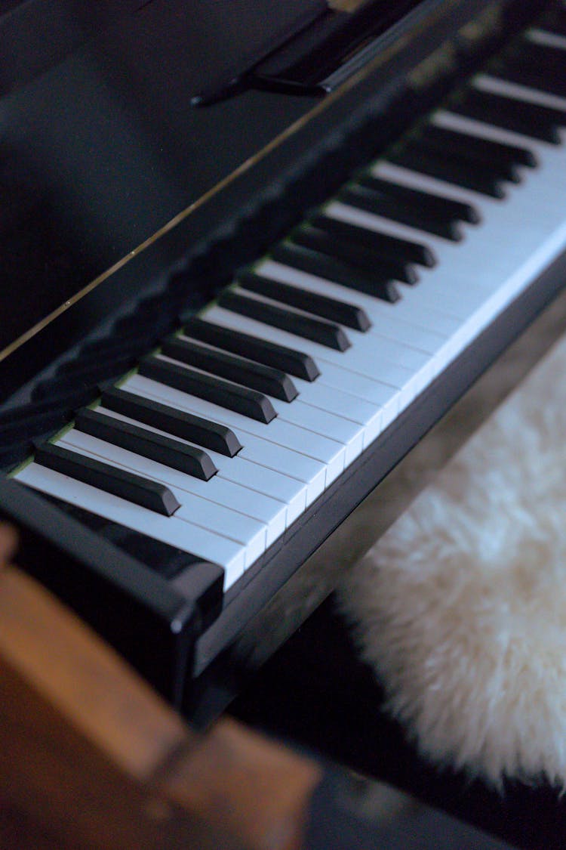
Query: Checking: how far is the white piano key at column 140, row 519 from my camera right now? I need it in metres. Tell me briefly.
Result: Close to 0.935 m.
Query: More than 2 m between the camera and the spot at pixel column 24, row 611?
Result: nope
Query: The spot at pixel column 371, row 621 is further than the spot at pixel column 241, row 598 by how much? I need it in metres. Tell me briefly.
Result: About 0.150 m.
